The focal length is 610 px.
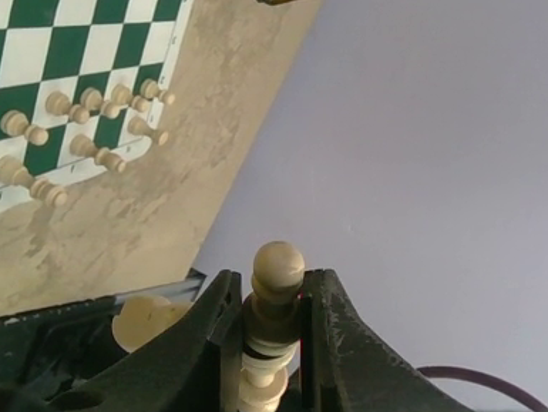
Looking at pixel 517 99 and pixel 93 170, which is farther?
pixel 517 99

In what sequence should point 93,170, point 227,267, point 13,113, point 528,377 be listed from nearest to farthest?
point 13,113, point 93,170, point 528,377, point 227,267

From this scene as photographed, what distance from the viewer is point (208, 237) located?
925 mm

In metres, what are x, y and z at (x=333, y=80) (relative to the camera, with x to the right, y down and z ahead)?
(0.089, -0.185, 0.893)

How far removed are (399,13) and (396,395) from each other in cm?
91.0

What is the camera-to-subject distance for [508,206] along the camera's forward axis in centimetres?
83.0

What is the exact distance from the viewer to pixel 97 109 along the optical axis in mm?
450

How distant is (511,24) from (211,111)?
0.466 metres

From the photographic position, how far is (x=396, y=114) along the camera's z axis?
0.871 m

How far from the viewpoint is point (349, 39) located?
2.922ft

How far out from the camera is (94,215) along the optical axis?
551 mm

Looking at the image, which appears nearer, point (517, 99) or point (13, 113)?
point (13, 113)

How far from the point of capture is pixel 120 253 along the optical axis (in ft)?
2.084

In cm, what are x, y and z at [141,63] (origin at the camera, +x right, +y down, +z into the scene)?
(-10.6, -11.5, 49.3)

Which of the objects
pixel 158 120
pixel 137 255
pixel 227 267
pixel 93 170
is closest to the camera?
pixel 93 170

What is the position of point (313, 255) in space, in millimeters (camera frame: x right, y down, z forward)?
(59, 71, 887)

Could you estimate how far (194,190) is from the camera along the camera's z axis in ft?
2.433

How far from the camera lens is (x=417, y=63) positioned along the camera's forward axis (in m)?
0.867

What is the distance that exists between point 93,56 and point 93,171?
0.109 meters

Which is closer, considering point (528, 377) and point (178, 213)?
point (178, 213)

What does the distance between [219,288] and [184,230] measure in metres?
0.667

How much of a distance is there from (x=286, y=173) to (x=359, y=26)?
0.796 feet

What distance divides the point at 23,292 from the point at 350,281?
483 millimetres
